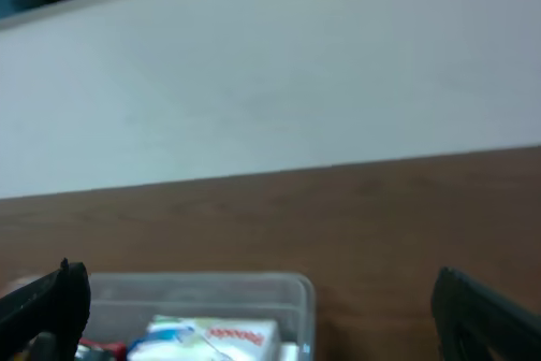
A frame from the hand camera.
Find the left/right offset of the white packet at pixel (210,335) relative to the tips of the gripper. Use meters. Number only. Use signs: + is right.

-0.043

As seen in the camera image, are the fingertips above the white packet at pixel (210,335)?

yes

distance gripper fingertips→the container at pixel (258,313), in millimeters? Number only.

241

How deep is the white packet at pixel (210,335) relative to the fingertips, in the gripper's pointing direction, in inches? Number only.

5.4

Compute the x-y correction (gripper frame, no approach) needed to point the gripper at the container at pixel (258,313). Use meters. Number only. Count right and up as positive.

(-0.003, -0.180)

